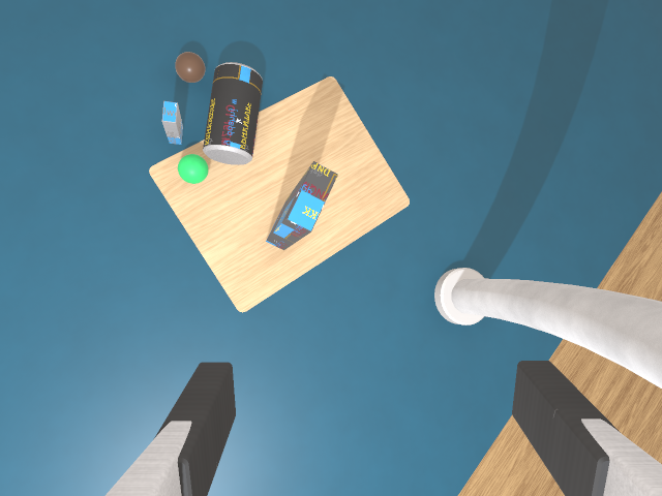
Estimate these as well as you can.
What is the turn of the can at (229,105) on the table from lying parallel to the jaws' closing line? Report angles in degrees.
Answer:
84
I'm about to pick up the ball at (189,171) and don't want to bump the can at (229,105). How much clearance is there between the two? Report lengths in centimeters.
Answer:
0.6
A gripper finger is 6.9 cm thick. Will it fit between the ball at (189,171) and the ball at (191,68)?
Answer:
Yes.
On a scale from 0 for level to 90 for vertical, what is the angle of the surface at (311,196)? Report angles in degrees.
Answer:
0
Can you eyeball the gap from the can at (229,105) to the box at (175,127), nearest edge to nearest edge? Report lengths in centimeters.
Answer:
3.2
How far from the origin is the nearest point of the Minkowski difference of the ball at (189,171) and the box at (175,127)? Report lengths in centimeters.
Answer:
2.4
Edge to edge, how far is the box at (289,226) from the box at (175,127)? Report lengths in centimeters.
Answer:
16.4
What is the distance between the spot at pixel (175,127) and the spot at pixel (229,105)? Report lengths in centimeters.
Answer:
7.4
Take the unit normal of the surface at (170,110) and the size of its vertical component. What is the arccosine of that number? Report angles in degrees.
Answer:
0
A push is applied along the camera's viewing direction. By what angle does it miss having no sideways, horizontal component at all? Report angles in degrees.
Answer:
16
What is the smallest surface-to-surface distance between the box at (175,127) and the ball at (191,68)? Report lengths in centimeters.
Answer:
6.0
